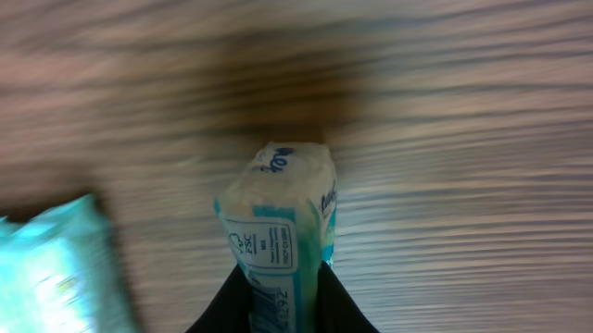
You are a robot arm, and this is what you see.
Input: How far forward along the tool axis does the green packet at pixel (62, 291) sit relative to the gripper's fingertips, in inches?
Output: 0.3 inches.
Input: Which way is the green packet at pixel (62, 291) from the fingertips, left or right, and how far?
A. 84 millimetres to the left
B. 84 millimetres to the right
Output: A.
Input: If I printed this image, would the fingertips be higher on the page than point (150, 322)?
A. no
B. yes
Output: B.
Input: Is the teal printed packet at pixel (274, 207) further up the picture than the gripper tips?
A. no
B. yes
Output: B.
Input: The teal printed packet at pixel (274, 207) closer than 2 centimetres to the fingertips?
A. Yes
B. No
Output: B.
